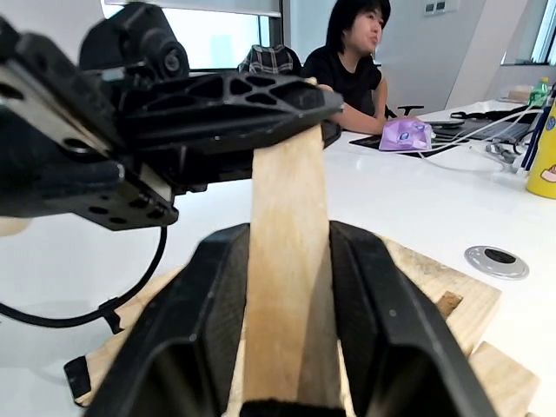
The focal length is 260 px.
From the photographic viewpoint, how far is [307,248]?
8.8 centimetres

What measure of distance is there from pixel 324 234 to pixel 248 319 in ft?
0.121

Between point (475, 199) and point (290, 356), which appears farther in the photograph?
point (475, 199)

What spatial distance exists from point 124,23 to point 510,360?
0.293 m

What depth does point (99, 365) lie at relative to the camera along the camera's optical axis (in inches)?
6.94

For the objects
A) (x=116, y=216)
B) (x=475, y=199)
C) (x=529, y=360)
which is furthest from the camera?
(x=475, y=199)

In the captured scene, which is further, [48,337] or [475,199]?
[475,199]

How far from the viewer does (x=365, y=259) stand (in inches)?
2.65

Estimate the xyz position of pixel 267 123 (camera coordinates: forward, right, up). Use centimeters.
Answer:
(9.2, -0.5, 3.4)

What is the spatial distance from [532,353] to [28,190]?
31.7 centimetres

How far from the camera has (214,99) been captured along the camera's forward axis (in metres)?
0.091

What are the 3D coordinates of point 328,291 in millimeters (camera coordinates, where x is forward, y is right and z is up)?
(83, 15, -22)

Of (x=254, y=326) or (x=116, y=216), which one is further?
(x=116, y=216)

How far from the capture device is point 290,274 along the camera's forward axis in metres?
0.085

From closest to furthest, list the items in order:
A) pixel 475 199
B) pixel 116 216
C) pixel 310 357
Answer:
pixel 310 357 < pixel 116 216 < pixel 475 199

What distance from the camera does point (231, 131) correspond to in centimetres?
9.2

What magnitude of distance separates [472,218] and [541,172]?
184mm

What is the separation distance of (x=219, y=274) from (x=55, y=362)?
0.769ft

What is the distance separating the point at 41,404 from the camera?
17.7 centimetres

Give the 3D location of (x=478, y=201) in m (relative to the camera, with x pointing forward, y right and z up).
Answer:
(0.427, 0.318, 0.033)

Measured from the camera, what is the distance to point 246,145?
0.098 m

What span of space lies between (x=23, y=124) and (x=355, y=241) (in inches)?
4.56

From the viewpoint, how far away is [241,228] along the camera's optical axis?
0.087 m
